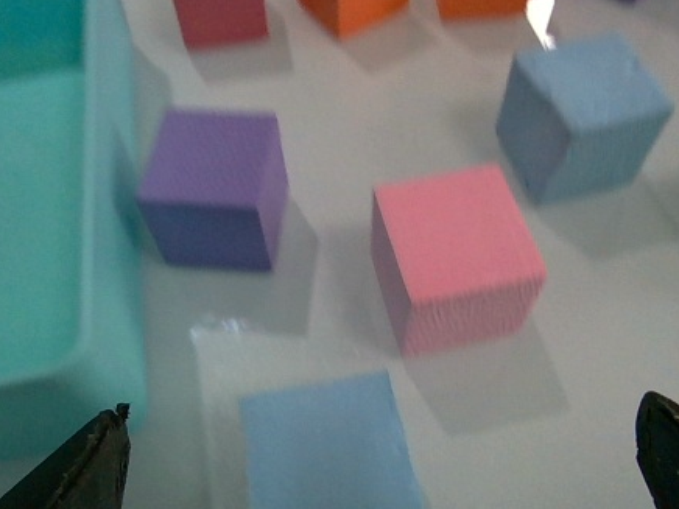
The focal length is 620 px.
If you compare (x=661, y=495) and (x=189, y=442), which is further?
(x=189, y=442)

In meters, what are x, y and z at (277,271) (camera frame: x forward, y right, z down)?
(0.336, -0.034, 0.009)

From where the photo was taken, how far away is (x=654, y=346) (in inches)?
12.22

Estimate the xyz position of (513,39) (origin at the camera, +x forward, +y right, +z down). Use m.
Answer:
(0.435, 0.119, -0.148)

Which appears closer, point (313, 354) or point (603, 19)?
point (313, 354)

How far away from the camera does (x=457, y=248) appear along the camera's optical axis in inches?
10.47

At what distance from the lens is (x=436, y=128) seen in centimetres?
39.2

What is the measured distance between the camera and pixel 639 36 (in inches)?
17.10

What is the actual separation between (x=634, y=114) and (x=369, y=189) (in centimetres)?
14.1

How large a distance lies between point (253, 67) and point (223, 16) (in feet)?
0.124

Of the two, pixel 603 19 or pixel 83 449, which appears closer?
pixel 83 449

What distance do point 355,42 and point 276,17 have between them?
2.52 inches

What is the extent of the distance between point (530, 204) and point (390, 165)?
8.3 cm

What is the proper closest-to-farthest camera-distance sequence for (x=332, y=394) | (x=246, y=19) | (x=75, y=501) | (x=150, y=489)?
1. (x=75, y=501)
2. (x=332, y=394)
3. (x=150, y=489)
4. (x=246, y=19)

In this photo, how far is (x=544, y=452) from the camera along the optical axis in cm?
28.3

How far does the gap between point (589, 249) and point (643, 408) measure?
25.5 cm

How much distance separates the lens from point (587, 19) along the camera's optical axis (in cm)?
44.4

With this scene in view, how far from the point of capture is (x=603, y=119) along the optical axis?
1.003 ft

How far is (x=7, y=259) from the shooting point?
0.342 metres

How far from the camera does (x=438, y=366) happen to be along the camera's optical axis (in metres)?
0.305

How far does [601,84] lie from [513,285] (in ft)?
0.421

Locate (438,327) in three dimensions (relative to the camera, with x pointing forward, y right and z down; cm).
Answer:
(28.0, 4.4, 3.3)

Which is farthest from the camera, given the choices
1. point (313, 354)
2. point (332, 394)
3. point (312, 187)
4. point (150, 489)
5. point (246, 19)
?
point (246, 19)
